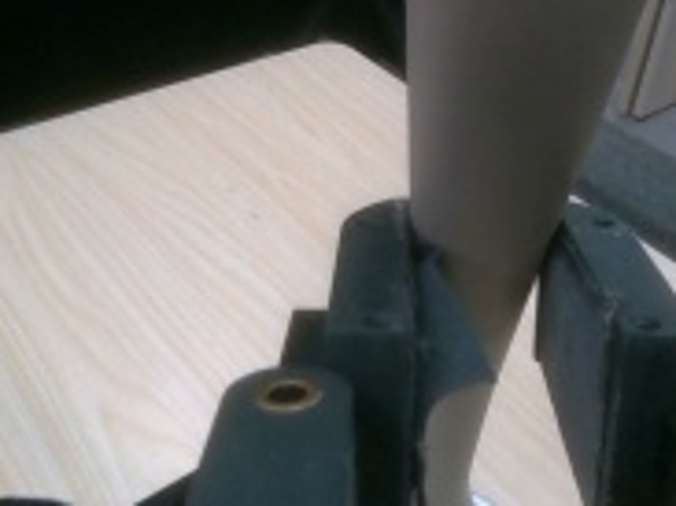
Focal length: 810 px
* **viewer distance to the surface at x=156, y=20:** 1254 mm
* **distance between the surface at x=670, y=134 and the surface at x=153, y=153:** 1621 mm
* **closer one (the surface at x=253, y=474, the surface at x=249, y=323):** The surface at x=253, y=474
